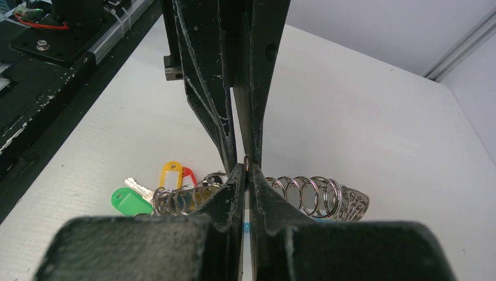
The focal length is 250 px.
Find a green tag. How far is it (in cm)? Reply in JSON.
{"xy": [130, 203], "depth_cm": 24.5}
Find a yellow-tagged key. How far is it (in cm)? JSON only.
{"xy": [171, 177], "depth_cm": 27.4}
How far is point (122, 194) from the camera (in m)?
0.25
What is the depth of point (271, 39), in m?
0.14
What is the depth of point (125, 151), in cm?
27.9
